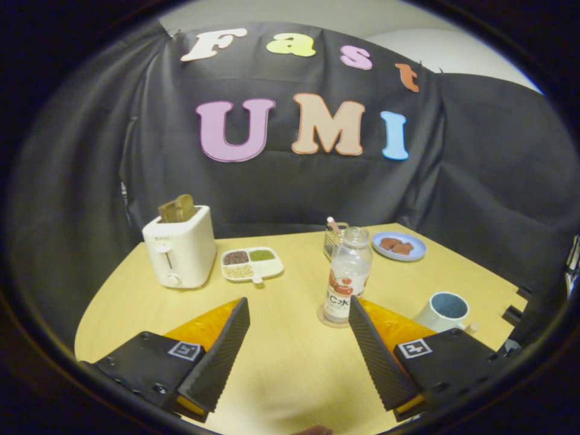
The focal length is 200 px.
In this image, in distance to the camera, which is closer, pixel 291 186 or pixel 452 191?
pixel 291 186

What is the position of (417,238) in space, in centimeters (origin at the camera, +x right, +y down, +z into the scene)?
(46.1, 8.6, 60.6)

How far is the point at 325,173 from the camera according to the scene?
2.642 feet

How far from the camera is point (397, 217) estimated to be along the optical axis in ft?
3.23

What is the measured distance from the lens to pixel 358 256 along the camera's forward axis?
0.790 feet

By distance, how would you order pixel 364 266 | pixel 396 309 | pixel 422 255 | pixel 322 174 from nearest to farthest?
1. pixel 364 266
2. pixel 396 309
3. pixel 422 255
4. pixel 322 174

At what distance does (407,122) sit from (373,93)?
28.1cm

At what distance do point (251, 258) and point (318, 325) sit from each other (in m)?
0.27

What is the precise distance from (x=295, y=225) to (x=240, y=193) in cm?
27.4

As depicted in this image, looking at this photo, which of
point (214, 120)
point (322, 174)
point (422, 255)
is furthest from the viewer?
point (322, 174)

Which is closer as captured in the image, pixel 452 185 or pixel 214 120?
pixel 214 120

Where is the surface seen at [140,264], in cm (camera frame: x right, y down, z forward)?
(-43.8, 14.7, 43.6)

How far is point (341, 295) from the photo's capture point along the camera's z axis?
257 mm

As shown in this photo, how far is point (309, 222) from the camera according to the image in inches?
33.47

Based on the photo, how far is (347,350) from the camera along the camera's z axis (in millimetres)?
230

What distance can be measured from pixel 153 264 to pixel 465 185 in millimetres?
1476

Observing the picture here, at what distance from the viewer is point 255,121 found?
0.67m

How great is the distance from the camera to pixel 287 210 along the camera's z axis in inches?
32.04

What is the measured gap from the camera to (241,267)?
0.45 meters

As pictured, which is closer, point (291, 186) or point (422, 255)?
point (422, 255)

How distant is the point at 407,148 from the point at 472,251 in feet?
2.65

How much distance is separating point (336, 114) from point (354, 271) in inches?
30.73

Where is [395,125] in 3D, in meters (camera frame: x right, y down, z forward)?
(0.537, -0.560, 0.824)
